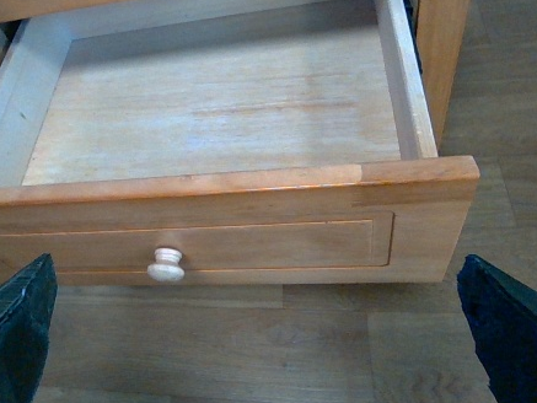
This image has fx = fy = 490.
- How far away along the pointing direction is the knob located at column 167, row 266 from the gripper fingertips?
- 16.8 cm
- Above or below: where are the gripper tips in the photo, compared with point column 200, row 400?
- above
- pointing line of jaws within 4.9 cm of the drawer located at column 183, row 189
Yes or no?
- no
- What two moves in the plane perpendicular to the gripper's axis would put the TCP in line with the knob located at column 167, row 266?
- 3.5 cm to the left / 15.5 cm down
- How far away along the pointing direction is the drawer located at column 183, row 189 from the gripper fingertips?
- 15.3 cm
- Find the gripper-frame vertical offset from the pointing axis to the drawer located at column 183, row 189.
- 8.4 cm down
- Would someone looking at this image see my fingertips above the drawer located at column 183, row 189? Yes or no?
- no
